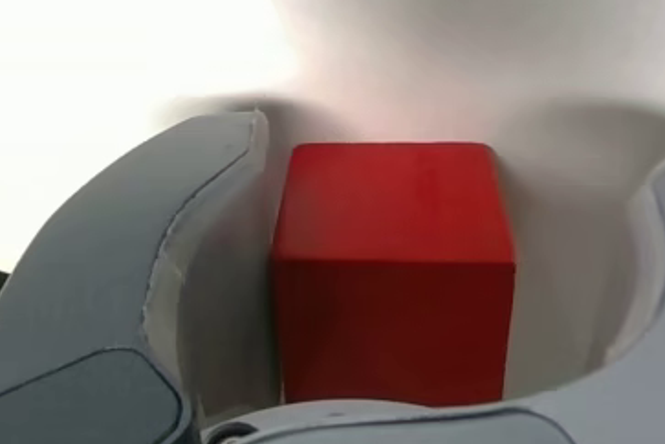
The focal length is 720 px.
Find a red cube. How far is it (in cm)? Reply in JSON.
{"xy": [392, 270], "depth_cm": 11.5}
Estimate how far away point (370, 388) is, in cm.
12.5
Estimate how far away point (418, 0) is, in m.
0.133
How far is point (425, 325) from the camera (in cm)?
11.8
